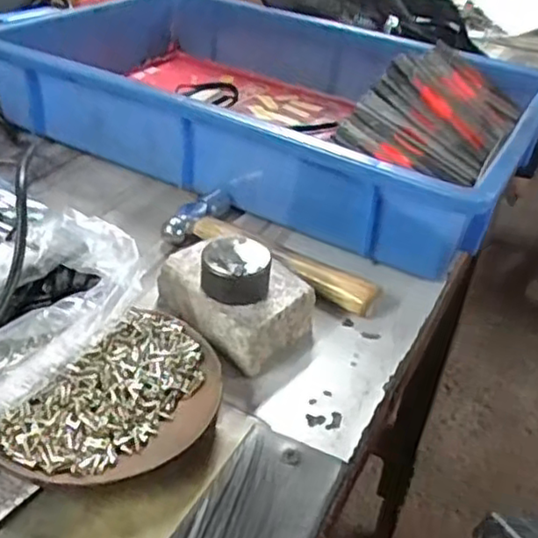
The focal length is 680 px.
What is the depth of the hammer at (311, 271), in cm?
46.0
